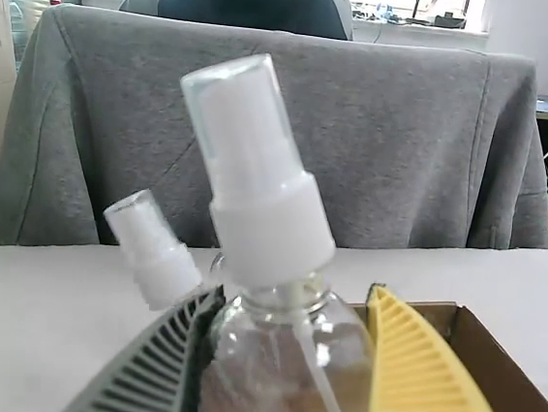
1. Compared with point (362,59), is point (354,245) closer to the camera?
nope
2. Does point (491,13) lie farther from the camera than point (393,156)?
yep
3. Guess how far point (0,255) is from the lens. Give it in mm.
408
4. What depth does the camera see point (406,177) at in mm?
433
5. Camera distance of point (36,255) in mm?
413
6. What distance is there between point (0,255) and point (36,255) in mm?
31
